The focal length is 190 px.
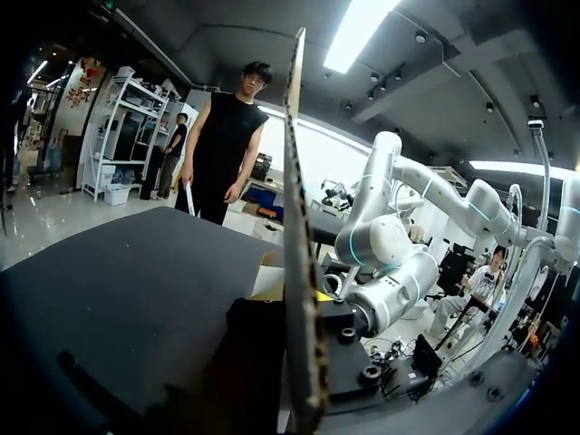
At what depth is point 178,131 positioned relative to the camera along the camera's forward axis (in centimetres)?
281.5

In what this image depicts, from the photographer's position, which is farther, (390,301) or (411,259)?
(411,259)

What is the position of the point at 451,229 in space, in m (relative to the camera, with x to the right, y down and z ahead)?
(4.504, 0.479, 3.981)

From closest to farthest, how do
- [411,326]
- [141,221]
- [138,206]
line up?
1. [141,221]
2. [411,326]
3. [138,206]

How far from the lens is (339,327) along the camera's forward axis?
0.213 feet

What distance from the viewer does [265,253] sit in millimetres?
623

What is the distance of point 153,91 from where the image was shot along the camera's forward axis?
2.097 meters

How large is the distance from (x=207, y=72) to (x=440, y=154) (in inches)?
261.14

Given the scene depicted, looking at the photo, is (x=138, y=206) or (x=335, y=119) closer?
(x=138, y=206)

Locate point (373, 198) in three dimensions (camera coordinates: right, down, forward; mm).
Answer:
(201, -36, 439)

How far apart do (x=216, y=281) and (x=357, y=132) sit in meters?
5.012

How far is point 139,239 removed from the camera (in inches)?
14.71

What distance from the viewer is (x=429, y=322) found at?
1708mm

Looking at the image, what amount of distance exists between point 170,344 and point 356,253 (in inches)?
14.83

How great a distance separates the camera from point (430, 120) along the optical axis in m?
2.886

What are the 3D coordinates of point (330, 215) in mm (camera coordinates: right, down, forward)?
(464, 30, 2274)

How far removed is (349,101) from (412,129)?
5.678 ft

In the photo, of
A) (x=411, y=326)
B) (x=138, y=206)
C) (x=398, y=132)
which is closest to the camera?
(x=411, y=326)

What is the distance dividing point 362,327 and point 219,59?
16.655 ft

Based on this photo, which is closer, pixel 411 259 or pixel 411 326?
pixel 411 259

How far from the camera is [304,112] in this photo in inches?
167.52

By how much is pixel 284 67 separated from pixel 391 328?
4801mm

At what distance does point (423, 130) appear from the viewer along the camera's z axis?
3489mm
